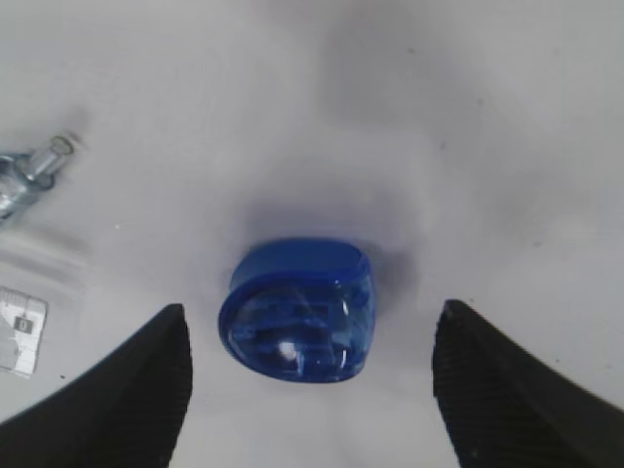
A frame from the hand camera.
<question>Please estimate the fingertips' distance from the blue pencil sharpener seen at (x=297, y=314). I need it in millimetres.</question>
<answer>3</answer>
